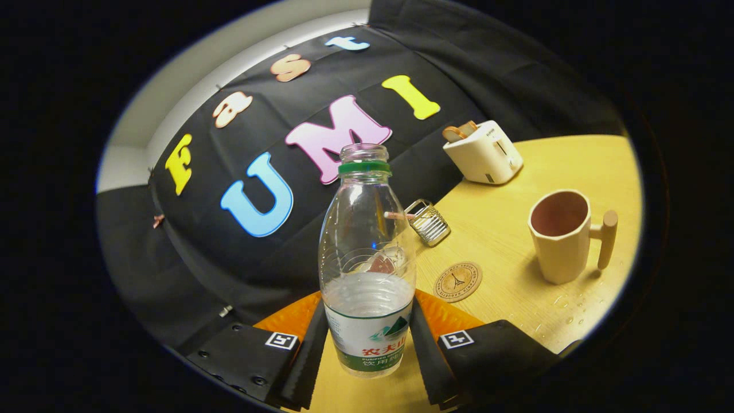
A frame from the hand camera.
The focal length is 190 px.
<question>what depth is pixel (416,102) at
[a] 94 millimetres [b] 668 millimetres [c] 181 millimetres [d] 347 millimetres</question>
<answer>[b] 668 millimetres</answer>
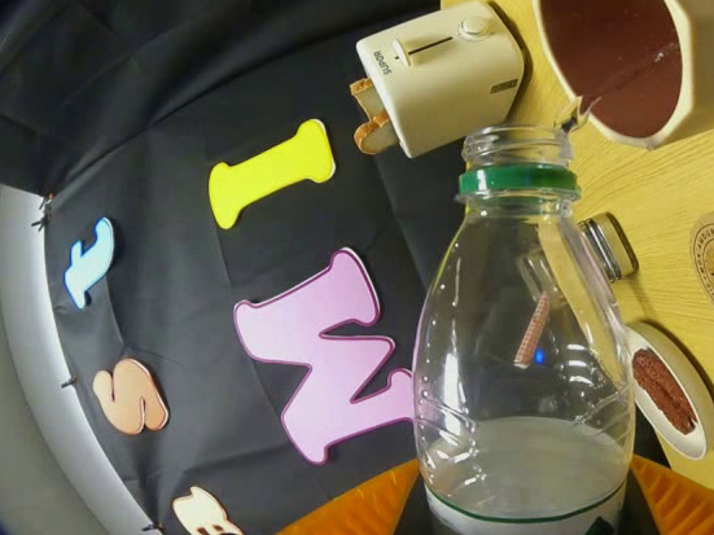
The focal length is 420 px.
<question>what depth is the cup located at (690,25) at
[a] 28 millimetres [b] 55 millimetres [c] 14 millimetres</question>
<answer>[b] 55 millimetres</answer>
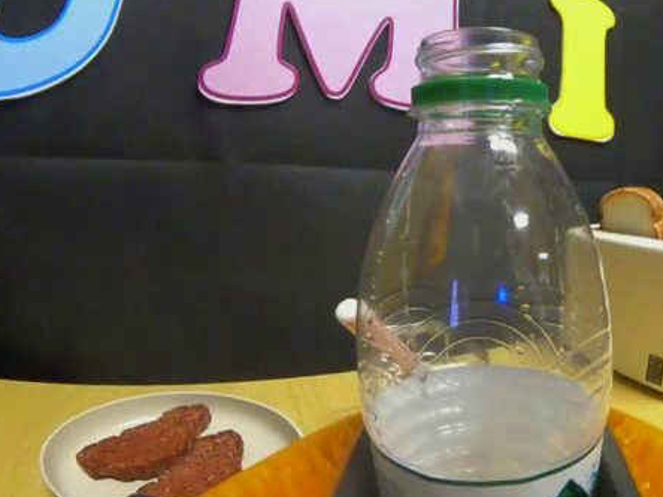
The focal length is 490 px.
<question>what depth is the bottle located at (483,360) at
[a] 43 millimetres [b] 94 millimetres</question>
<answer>[b] 94 millimetres</answer>
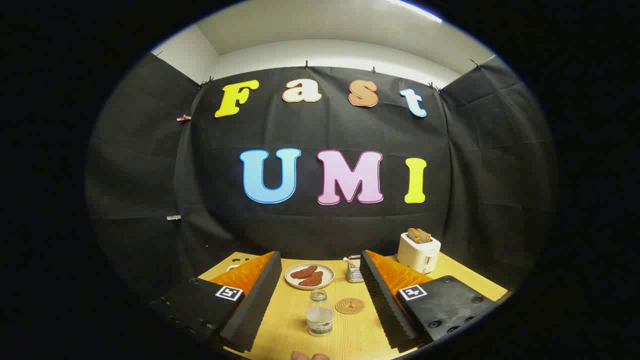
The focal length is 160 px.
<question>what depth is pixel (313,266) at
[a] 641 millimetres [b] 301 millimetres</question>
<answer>[a] 641 millimetres</answer>
